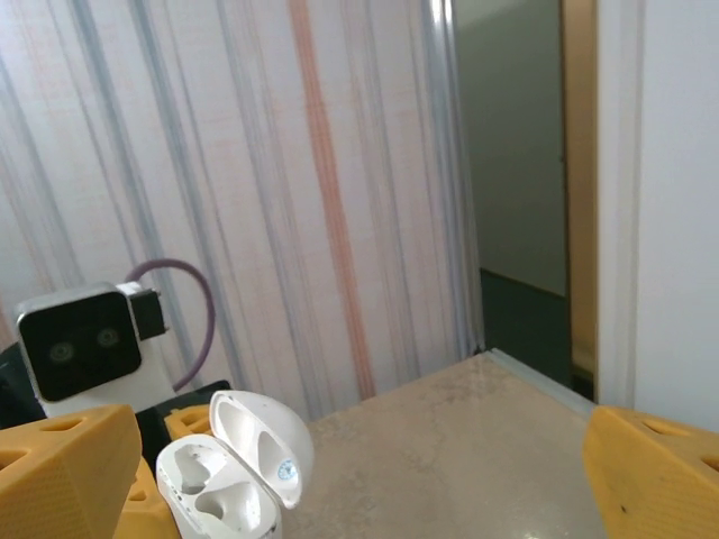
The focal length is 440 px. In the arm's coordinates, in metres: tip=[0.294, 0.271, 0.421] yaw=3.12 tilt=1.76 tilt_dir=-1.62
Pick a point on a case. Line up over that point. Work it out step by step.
Case: pixel (214, 494)
Spot straight below the gripper: below the image
Error right in the image ≈ -0.048 m
Error up in the image ≈ 0.023 m
Image right, in the arm's axes = (cos(yaw), sin(yaw)) = (cos(3.12), sin(3.12)) = (-1.000, 0.022)
Image up, in the arm's axes = (-sin(yaw), cos(yaw)) = (-0.022, -1.000)
Move = error right × image right + error up × image up = -0.048 × (-1.000, 0.022) + 0.023 × (-0.022, -1.000) = (0.047, -0.024) m
Goal = tip + move = (0.294, 0.271) + (0.047, -0.024) = (0.341, 0.247) m
Length of the move = √(0.047² + (-0.024)²) = 0.053 m
Lined up before the move (within 0.02 m)? 0.053 ≥ 0.02, so no
